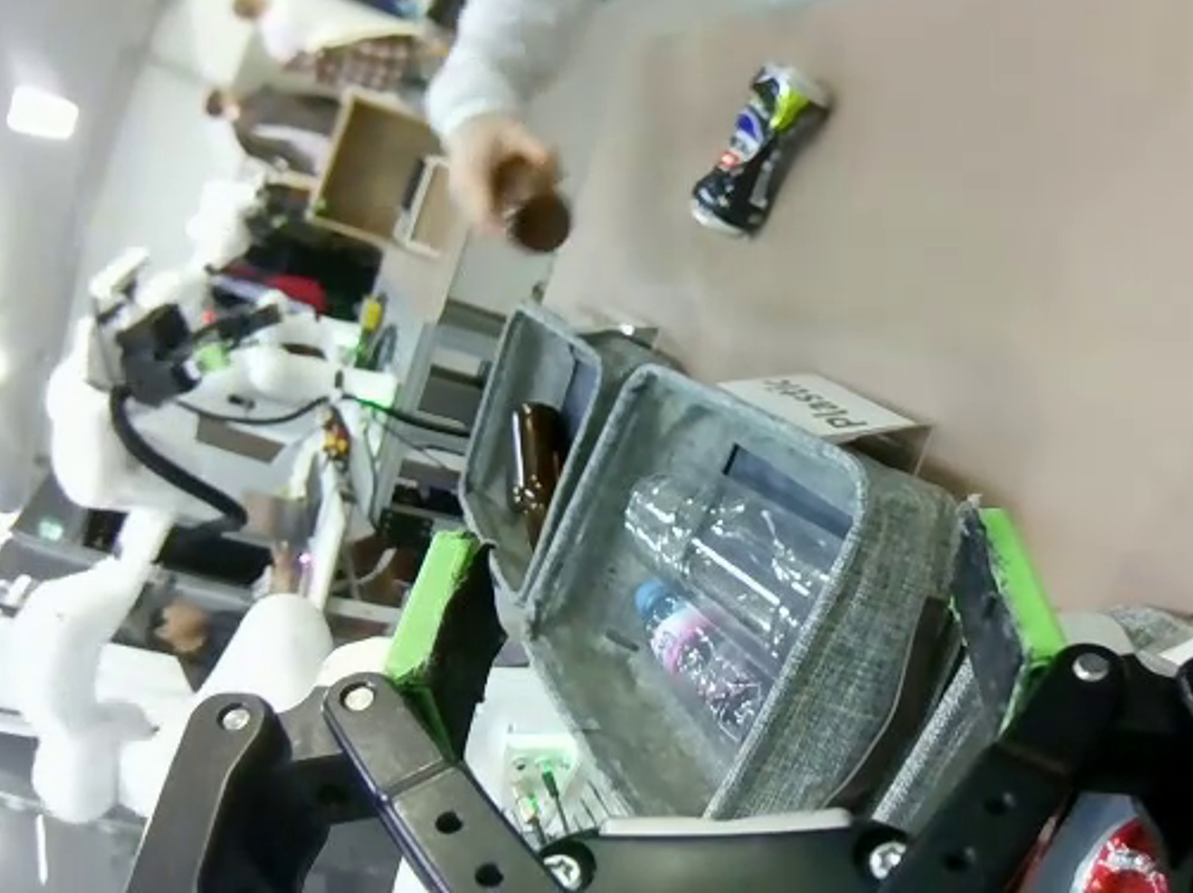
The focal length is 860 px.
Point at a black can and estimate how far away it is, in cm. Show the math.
Position in the image: (756, 148)
Opposite edges: (717, 230), (804, 74)
Size in pixels = sqrt((804 - 717)^2 + (230 - 74)^2) = 179 px
True size: about 13.9 cm
Distance = focal length * true size / size in pixels = 860 * 13.9 / 179 = 66.8 cm
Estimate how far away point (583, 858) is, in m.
0.08
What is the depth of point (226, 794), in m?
0.08
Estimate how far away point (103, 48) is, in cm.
389.3
